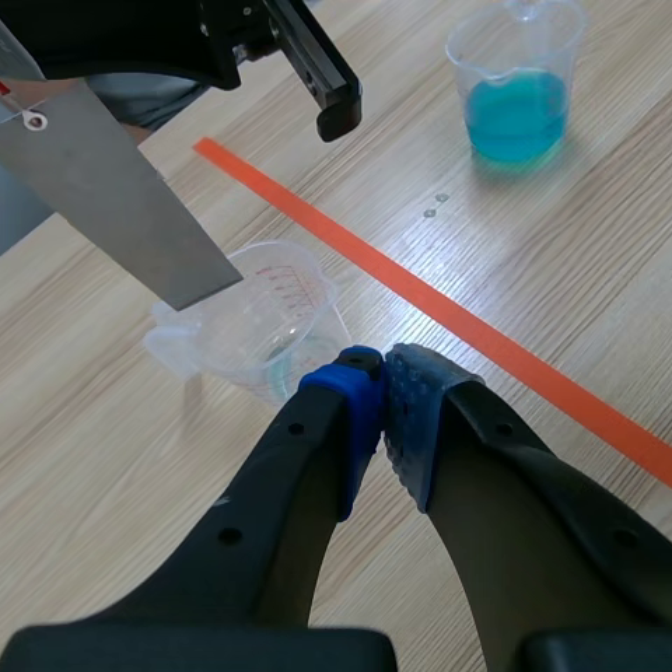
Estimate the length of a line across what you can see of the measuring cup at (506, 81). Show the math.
Physical size ≈ 8.0 cm
Opposite edges: (457, 81), (571, 81)
Size in the image = 571 - 457 = 114 px
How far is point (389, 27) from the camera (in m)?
0.57
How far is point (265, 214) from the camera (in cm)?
48.5
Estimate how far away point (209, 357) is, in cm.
33.2
